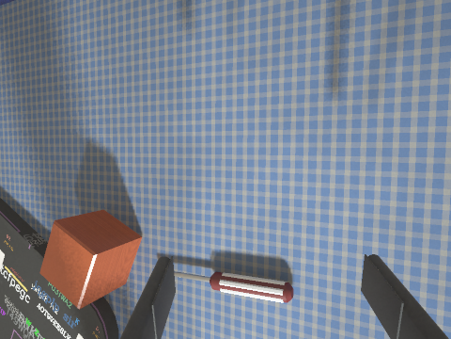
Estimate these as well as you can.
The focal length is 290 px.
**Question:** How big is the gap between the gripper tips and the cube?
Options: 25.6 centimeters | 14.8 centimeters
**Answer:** 14.8 centimeters

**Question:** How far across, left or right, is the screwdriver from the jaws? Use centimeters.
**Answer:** left: 0.7 centimeters

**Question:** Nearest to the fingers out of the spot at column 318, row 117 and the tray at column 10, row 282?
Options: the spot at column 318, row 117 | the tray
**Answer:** the spot at column 318, row 117

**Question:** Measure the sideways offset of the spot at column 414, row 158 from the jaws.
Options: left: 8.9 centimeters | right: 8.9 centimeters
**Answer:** right: 8.9 centimeters

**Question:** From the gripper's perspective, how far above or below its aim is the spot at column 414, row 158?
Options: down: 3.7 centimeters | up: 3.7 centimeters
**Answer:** up: 3.7 centimeters

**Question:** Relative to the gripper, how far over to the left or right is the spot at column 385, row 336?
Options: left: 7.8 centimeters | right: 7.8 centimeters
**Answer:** right: 7.8 centimeters

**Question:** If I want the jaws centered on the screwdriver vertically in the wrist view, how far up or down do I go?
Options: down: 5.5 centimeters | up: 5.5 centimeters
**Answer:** down: 5.5 centimeters

